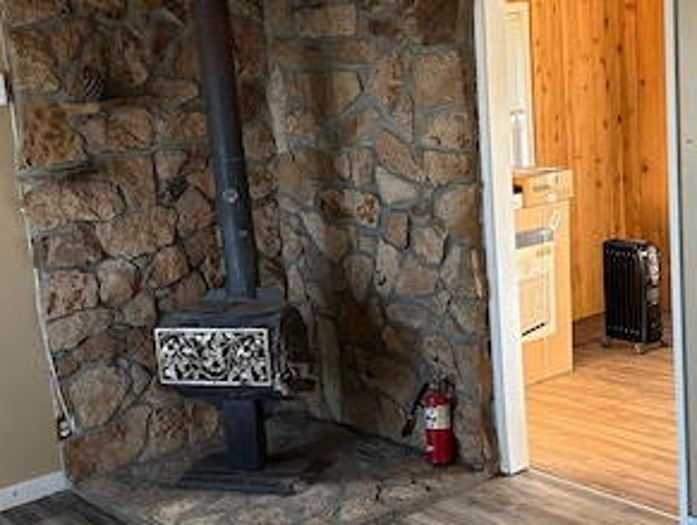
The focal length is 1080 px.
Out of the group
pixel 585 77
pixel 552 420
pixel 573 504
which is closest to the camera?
pixel 573 504

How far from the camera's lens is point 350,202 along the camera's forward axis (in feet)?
15.2

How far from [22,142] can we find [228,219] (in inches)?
34.7

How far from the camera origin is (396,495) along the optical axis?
4.14 meters

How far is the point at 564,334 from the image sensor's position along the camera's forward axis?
571 cm

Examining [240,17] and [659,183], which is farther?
[659,183]

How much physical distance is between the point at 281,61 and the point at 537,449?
2.01 m

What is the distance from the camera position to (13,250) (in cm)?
426

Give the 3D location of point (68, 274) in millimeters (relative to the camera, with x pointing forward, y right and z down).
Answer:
(4376, -1157, 50)

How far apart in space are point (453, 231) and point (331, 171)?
748mm

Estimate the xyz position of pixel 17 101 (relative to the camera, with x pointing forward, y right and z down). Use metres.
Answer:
(4.18, -1.31, -0.63)

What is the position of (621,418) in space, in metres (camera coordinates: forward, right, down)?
(4.94, 1.23, 0.70)

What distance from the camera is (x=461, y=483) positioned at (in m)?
4.24

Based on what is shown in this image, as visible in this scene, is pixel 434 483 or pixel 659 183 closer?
pixel 434 483

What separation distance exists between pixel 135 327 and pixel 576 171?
2993mm

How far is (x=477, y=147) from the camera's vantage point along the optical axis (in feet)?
13.5

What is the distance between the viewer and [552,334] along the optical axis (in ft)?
18.5

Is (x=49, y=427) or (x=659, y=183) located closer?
(x=49, y=427)

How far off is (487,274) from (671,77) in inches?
42.9

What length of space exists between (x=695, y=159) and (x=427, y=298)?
131 cm

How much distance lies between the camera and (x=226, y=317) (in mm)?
4094

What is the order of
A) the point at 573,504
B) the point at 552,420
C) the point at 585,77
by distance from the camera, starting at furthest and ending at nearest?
the point at 585,77 → the point at 552,420 → the point at 573,504

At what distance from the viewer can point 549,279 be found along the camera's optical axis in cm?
563
